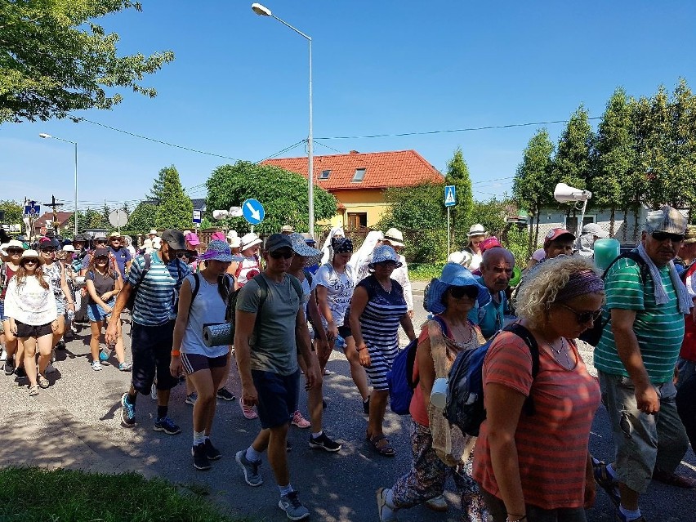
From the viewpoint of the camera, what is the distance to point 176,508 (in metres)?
3.18

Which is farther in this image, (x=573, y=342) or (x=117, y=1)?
(x=117, y=1)

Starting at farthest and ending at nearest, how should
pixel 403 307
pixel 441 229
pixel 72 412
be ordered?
pixel 441 229, pixel 72 412, pixel 403 307

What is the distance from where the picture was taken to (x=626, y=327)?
2986 millimetres

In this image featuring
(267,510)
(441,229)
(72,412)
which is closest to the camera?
(267,510)

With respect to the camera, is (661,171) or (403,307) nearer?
(403,307)

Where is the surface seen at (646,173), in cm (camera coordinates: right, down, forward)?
(1236, -362, 2219)

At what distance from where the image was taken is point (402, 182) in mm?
36625

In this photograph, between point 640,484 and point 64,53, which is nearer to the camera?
point 640,484

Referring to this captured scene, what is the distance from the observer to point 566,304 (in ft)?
6.40

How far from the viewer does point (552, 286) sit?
1.95m

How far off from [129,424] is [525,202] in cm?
2277

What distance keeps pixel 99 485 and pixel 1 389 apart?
373 cm

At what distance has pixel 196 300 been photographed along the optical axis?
430 centimetres

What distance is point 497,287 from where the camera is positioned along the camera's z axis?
13.5 ft

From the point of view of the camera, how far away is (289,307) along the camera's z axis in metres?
3.66

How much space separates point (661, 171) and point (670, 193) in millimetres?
1011

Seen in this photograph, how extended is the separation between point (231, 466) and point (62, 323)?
386 centimetres

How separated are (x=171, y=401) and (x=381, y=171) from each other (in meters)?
33.9

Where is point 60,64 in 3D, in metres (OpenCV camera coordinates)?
(-5.17, -3.54, 9.64)

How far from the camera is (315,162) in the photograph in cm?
4306

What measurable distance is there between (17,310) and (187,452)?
128 inches

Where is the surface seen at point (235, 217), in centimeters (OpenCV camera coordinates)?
(-466, -180, 2225)
